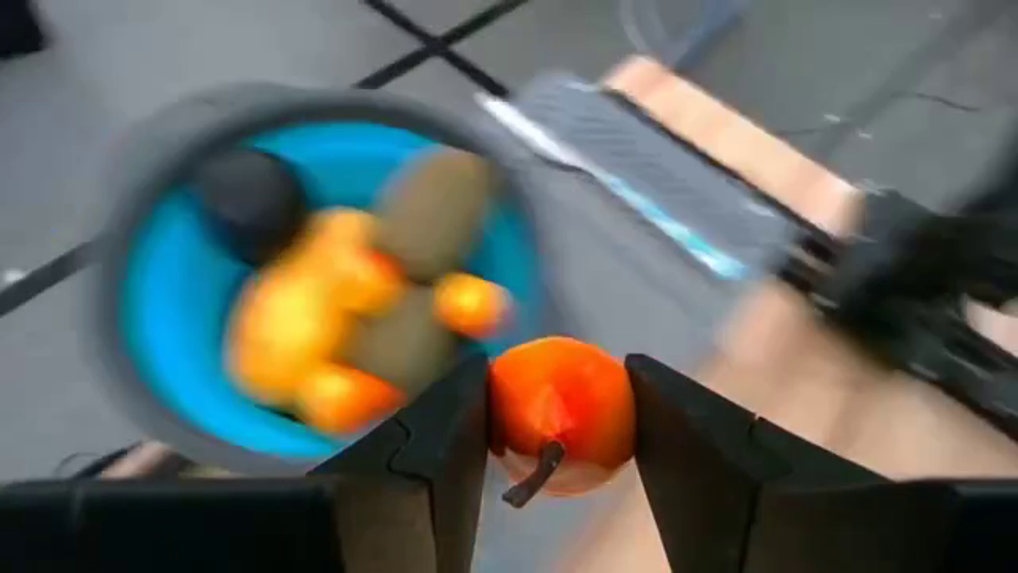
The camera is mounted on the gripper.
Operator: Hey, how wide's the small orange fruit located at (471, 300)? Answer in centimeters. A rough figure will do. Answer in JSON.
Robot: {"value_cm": 4}
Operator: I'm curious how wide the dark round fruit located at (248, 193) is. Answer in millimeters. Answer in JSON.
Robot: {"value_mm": 44}
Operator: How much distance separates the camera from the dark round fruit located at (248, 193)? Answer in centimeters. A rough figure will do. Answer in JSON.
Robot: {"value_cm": 24}
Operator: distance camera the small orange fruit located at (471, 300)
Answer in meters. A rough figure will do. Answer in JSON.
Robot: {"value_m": 0.24}
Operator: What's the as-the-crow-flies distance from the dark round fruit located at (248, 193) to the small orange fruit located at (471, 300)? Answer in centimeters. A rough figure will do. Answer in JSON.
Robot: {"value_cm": 11}
